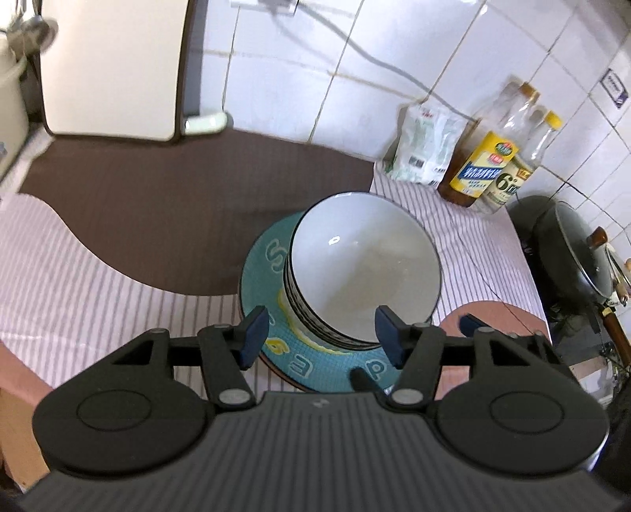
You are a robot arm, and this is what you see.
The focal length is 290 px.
| range to the white bag @ <426, 145> (inches) | 16.6 |
| range to the dark wok @ <572, 252> (inches) | 15.5 |
| range to point <438, 104> (inches) | 15.7 |
| range to the brown mat @ <177, 204> (inches) | 12.7 |
